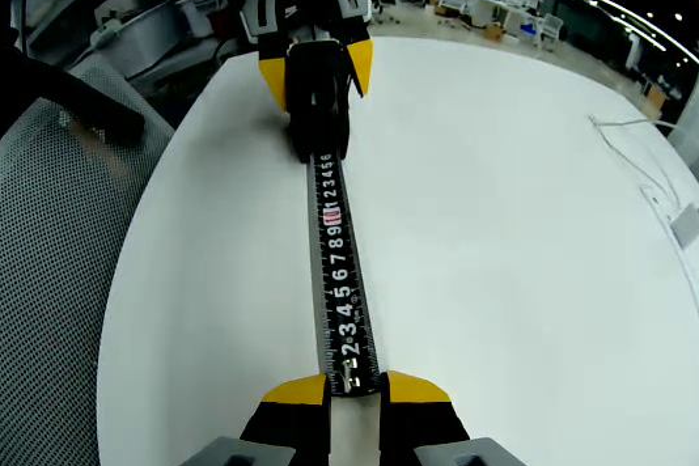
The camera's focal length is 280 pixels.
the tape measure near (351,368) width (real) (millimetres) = 24
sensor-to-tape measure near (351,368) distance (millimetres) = 117
